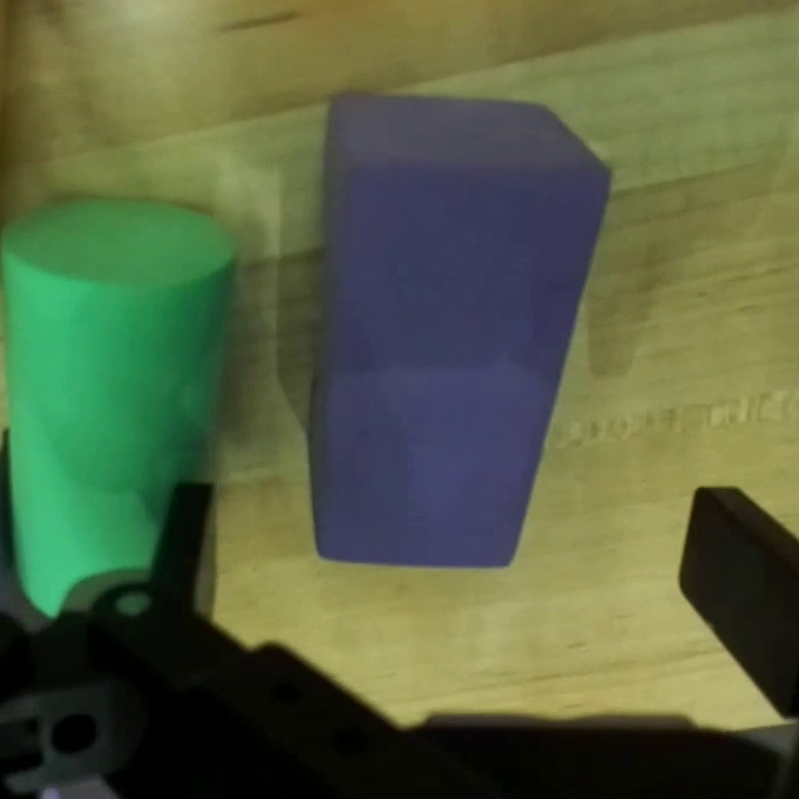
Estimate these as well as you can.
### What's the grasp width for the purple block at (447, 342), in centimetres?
Approximately 3.7 cm.

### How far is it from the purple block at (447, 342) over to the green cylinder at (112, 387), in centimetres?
Approximately 5.2 cm.

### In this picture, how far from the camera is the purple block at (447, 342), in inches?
Approximately 5.0 in.

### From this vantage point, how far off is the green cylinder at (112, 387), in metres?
Approximately 0.135 m.

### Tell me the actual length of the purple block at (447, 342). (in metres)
Approximately 0.079 m.

